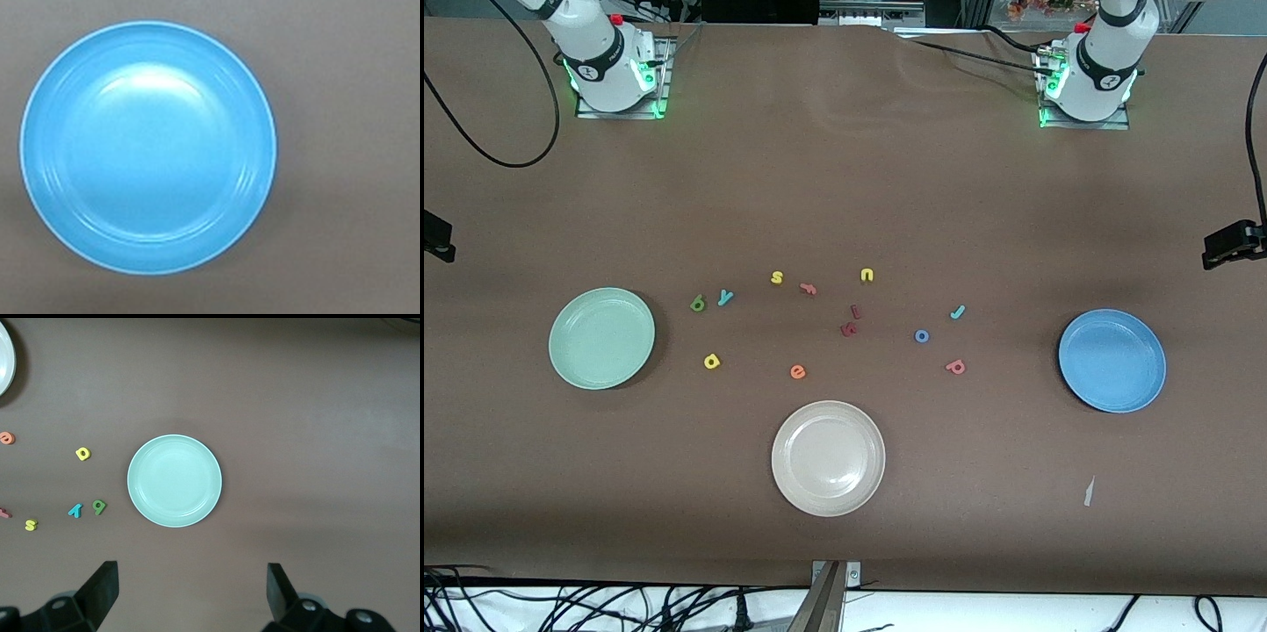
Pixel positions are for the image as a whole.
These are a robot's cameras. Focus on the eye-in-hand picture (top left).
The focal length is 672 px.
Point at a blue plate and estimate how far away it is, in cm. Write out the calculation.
Position in the image: (147, 149)
Opposite edges: (19, 148), (277, 148)
Apparent size = 277 − 19 = 258 px
True size ≈ 20.0 cm
Depth = focal length × true size / apparent size = 672 × 20.0 / 258 = 52.1 cm
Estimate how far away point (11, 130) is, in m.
0.541
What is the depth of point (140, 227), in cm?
55.1
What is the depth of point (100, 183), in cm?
54.4
